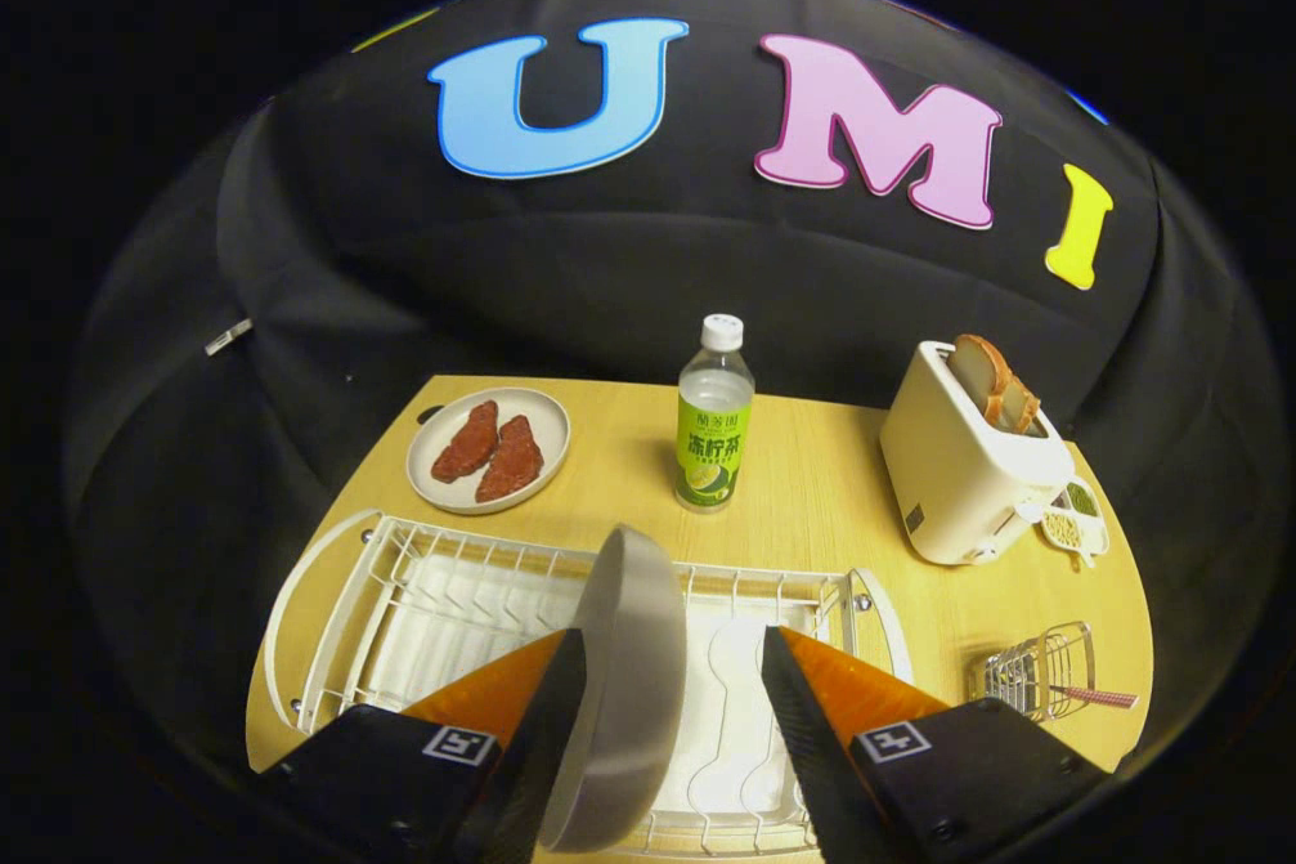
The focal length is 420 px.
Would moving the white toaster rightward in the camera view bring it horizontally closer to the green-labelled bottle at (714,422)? no
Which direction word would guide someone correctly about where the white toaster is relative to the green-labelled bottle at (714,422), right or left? right
